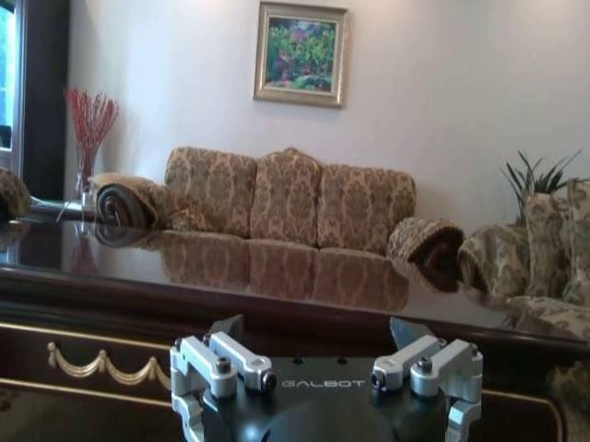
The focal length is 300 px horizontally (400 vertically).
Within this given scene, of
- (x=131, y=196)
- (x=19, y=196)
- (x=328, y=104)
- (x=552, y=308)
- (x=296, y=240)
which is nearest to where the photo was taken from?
(x=552, y=308)

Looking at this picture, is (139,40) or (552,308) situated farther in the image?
(139,40)

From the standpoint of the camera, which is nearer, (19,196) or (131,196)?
(19,196)

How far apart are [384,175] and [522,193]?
1120mm

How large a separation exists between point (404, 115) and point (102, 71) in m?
2.825

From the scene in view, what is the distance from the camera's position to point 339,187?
2376 mm

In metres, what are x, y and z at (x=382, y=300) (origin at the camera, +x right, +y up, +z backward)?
(0.183, -0.126, -0.657)

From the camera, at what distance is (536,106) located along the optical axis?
257.8 cm

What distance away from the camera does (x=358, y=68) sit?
8.782 ft

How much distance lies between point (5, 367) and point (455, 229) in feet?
6.070

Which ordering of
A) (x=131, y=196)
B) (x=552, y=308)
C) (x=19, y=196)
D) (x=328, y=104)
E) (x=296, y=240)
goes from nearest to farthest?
(x=552, y=308)
(x=19, y=196)
(x=131, y=196)
(x=296, y=240)
(x=328, y=104)

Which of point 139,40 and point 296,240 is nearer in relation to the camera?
point 296,240

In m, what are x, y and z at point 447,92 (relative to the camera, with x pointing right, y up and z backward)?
(1.309, 0.868, -2.628)

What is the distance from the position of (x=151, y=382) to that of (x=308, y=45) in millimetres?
2561

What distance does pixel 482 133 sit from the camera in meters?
2.609

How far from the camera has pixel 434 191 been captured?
2.638 metres

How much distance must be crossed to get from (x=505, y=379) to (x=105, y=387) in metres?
0.815

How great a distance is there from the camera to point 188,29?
108.83 inches

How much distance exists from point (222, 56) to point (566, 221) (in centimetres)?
263.1

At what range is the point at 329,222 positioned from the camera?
7.687 feet

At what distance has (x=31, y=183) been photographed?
2.538 meters

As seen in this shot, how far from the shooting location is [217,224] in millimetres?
2374

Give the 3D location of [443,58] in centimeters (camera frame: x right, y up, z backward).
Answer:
(127.7, 109.3, -262.7)
